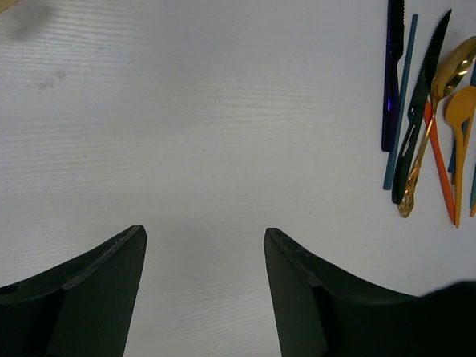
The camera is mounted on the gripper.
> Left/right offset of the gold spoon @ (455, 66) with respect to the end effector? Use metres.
right 0.256 metres
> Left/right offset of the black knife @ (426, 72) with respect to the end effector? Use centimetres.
right 23.5 centimetres
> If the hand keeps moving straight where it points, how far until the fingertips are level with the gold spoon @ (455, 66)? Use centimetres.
around 23.3 centimetres
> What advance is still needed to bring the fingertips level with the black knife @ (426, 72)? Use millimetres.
around 241 millimetres
